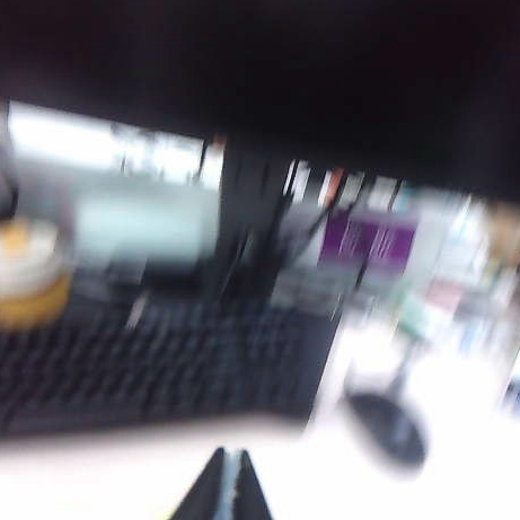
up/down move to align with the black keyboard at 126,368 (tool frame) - Down by 271 mm.
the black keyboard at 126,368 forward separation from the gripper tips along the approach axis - 324 mm.
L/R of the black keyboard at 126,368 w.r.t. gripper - Left.
